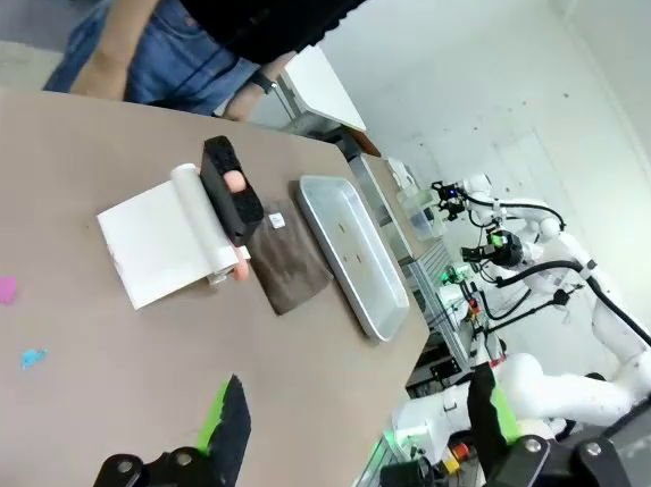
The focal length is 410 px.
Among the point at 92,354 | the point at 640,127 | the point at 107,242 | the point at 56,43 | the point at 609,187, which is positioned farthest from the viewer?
the point at 609,187

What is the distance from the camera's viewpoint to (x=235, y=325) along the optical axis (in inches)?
18.76

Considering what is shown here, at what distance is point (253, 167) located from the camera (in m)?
0.695

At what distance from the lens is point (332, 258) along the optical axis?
74.3cm

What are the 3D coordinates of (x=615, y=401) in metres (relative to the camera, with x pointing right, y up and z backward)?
(0.652, -0.352, -0.716)

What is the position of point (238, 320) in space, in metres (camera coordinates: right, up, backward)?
(-0.105, -0.093, -0.483)

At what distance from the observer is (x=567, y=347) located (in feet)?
10.967

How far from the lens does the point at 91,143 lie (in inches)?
15.63

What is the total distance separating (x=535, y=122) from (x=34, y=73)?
367.0 cm

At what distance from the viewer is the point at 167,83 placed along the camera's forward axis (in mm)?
639

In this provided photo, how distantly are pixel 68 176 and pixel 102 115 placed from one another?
0.116 metres

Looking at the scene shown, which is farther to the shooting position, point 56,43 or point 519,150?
point 519,150

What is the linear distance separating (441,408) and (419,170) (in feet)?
10.056

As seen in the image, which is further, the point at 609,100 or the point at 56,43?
the point at 609,100

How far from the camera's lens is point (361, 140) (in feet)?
12.083

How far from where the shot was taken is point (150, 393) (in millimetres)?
333

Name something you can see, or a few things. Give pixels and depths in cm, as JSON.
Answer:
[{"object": "table", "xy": [76, 142], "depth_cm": 38.0}]

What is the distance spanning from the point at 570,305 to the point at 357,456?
11.613 ft
